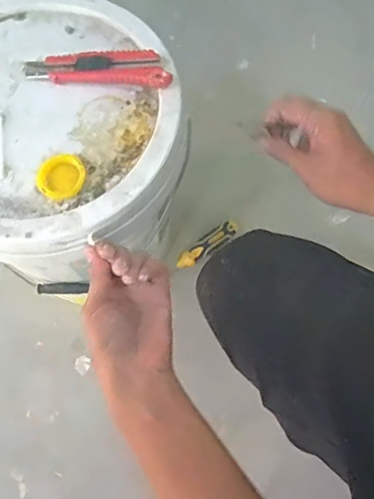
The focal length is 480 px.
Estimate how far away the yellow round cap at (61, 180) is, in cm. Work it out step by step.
Edge pixels: (35, 177), (86, 177)
Actual size across the view ≈ 4.8 cm
Size in the image = 86 - 35 = 51 px
Distance from the camera = focal length · actual size / size in the image = 480 · 4.8 / 51 = 45.2 cm
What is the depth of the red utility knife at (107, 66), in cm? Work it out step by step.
Edge pixels: (24, 69), (172, 74)
Actual size across the view ≈ 15.0 cm
Size in the image = √((172 - 24)² + (74 - 69)²) = 148 px
Distance from the camera = focal length · actual size / size in the image = 480 · 15.0 / 148 = 48.6 cm
